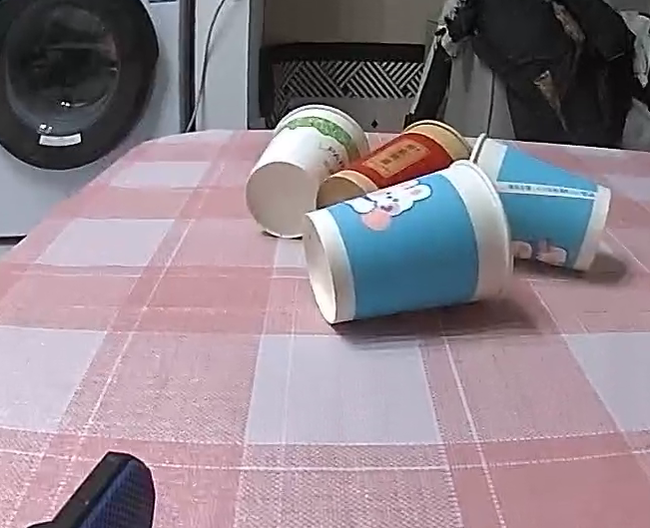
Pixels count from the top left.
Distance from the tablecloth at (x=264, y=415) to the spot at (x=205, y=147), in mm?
486
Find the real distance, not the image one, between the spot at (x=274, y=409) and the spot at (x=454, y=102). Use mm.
1598
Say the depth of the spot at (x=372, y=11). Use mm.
1956
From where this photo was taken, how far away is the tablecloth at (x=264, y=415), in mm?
252
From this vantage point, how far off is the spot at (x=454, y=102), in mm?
1712
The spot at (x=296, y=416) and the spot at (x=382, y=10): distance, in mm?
1943
